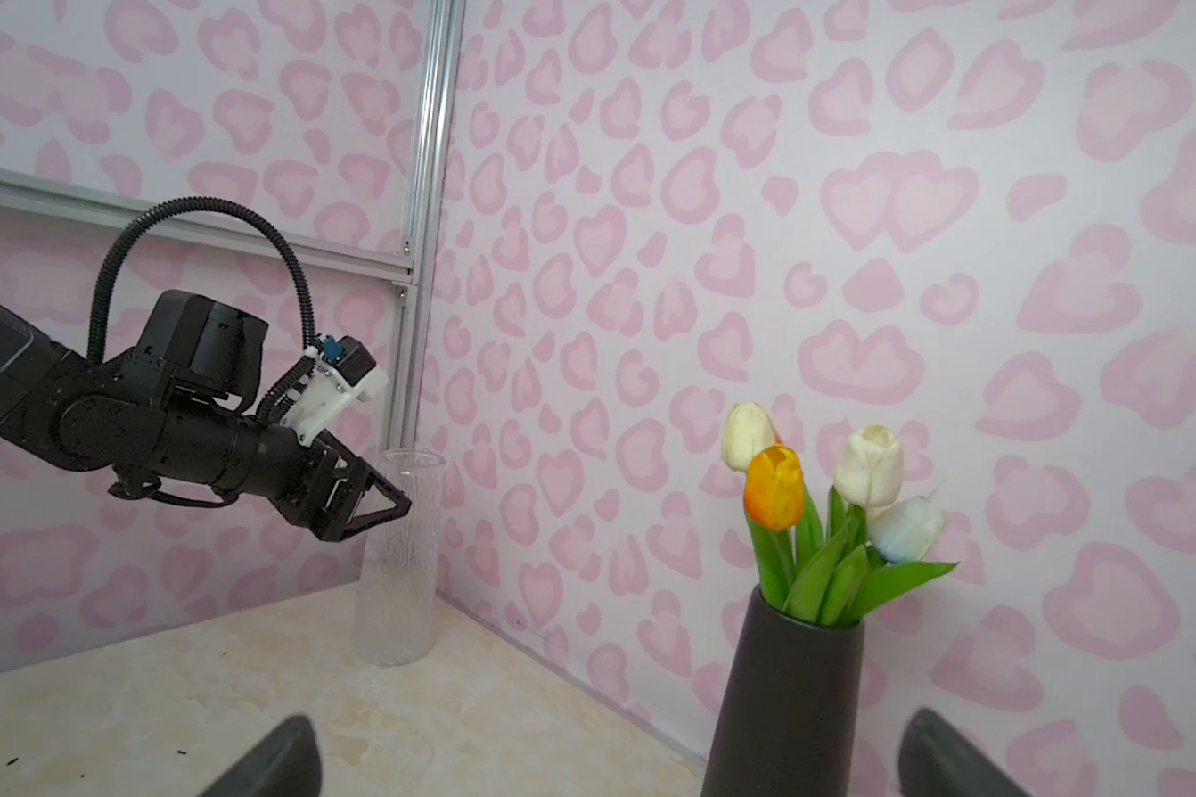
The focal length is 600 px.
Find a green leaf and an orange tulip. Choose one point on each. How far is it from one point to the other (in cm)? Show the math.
Green leaf: pixel (816, 575), depth ≈ 35.3 cm
Orange tulip: pixel (774, 497), depth ≈ 32.1 cm
Offset in the image plane ≈ 5.8 cm
Depth offset = 35.3 − 32.1 = 3.2 cm
Total distance = √(offset in the image plane² + depth offset²) = √(5.8² + 3.2²) = 6.6 cm
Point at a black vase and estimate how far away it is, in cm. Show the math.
Position in the image: (774, 791)
Edges: (708, 759), (848, 778)
Size in the image = √((848 − 708)² + (778 − 759)²) = 141 px
Physical size ≈ 8.8 cm
Distance from the camera = focal length × physical size / size in the image = 600 × 8.8 / 141 = 37.4 cm
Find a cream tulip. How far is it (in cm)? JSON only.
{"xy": [870, 460], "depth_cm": 32.2}
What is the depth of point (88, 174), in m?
0.570
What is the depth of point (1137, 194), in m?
0.406
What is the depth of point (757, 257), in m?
0.568
